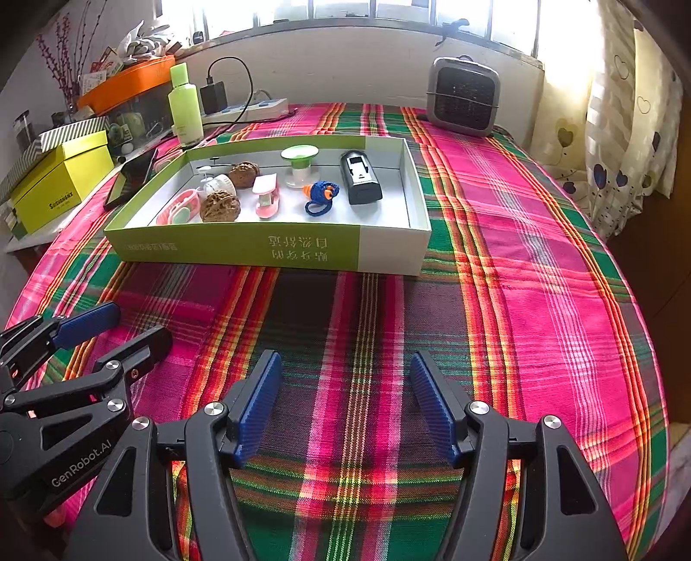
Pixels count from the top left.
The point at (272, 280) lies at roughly 157 mm from the camera.
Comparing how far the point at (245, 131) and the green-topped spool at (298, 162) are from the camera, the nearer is the green-topped spool at (298, 162).
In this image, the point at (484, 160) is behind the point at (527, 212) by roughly 73 mm.
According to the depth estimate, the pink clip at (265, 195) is 183 mm from the camera.
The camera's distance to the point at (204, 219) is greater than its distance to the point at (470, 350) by 44 mm.
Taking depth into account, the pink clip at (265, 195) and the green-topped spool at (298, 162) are 48 mm apart.
